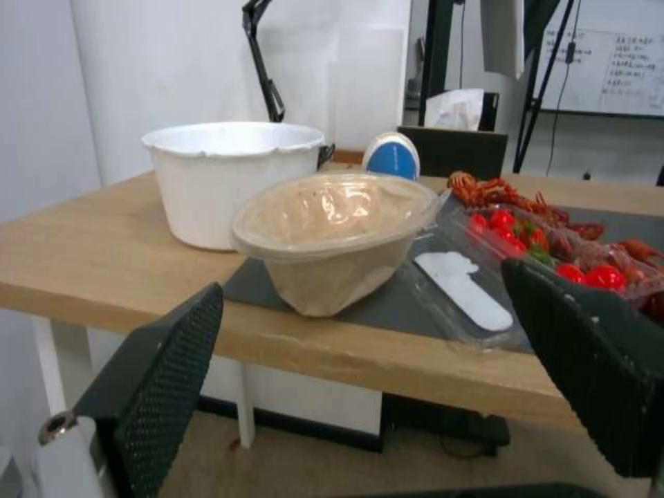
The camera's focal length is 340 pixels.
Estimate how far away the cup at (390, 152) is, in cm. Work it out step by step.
Physical span ≈ 7.9 cm
Edges: (366, 148), (419, 158)
Span in the image = √((419 - 366)² + (158 - 148)²) = 54 px
Depth = focal length · physical span / span in the image = 340 · 7.9 / 54 = 49.7 cm
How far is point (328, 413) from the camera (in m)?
1.150
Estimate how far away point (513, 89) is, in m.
2.458
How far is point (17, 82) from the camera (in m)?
0.777
